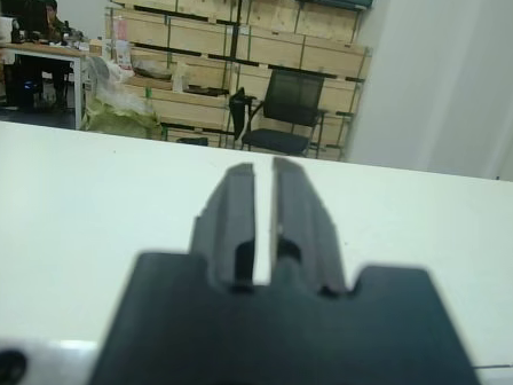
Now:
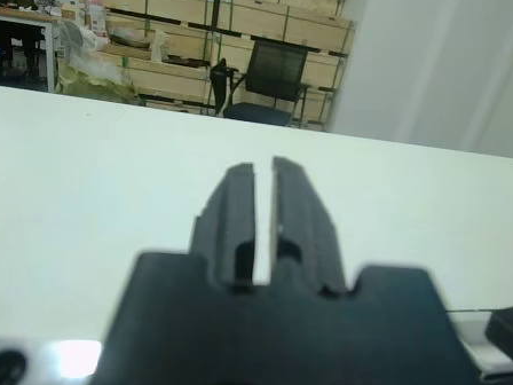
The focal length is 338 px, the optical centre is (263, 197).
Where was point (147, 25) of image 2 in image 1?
[169, 58]
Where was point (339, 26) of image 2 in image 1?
[355, 53]
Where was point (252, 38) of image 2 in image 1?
[270, 67]
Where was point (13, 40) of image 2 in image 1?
[43, 73]
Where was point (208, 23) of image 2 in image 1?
[227, 54]
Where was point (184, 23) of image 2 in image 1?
[205, 55]
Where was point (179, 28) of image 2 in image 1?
[199, 59]
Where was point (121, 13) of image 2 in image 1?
[145, 47]
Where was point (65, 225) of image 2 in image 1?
[85, 266]
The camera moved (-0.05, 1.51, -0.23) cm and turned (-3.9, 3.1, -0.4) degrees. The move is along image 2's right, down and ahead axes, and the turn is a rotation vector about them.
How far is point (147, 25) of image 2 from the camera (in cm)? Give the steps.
Same point in image 1: (169, 58)
Lens distortion: small
Corrected for the turn = (169, 58) rotated by (3.9, -3.1, 0.4) degrees = (147, 27)
Disparity in y = 27 - 25 = 2 px, too small to triangulate
Depth ≈ 300.1 cm
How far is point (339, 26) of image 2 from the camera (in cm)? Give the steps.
Same point in image 1: (355, 53)
Lens distortion: small
Corrected for the turn = (355, 53) rotated by (3.9, -3.1, 0.4) degrees = (339, 28)
Disparity in y = 28 - 26 = 2 px, too small to triangulate
Depth ≈ 286.3 cm
